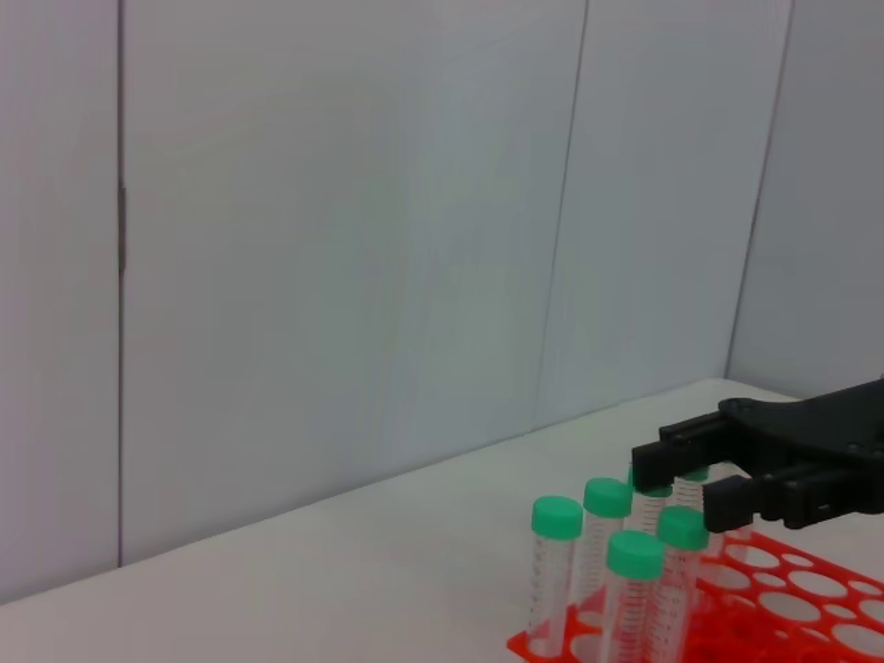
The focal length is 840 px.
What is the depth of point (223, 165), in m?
0.47
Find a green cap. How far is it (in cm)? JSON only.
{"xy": [637, 553], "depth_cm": 32.4}
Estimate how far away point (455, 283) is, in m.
0.64
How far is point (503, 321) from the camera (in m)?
0.69
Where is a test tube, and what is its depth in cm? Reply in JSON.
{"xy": [557, 517], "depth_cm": 35.1}
